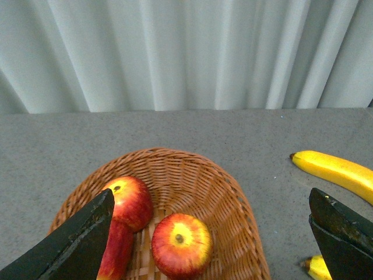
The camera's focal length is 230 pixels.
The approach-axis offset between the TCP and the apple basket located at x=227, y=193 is 6.1in.
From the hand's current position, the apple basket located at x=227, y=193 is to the right.
